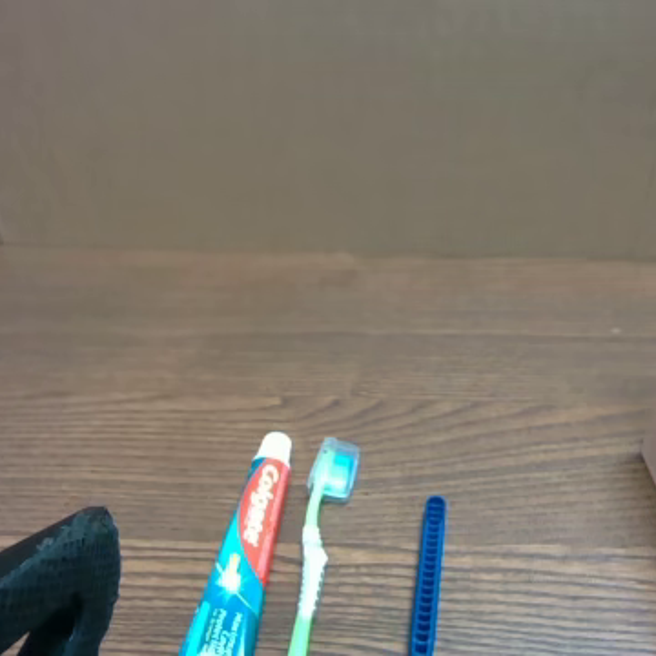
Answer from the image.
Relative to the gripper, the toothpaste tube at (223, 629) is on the left.
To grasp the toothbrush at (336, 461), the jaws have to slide left.
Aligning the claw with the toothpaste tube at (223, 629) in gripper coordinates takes 7.8 centimetres to the left and 14.7 centimetres down.
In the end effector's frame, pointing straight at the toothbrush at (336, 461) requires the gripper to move down.
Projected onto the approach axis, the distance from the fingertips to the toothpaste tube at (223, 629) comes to 9.3 centimetres.
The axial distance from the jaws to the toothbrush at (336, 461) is 19.6 centimetres.
